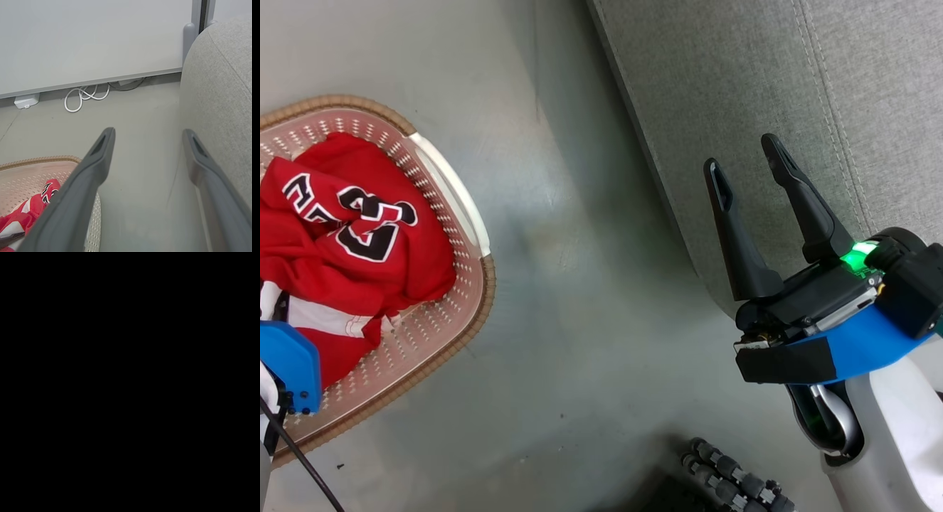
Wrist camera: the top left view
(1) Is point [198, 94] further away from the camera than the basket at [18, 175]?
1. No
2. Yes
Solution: 1
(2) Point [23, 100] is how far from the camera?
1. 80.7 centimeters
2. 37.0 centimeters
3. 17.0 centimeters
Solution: 1
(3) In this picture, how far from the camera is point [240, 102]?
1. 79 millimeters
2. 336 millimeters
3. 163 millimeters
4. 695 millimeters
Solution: 3
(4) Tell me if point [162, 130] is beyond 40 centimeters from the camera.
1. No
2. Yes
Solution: 2
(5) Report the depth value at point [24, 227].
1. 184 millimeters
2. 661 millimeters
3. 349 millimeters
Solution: 3
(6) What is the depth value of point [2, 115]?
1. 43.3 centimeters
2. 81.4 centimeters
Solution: 2
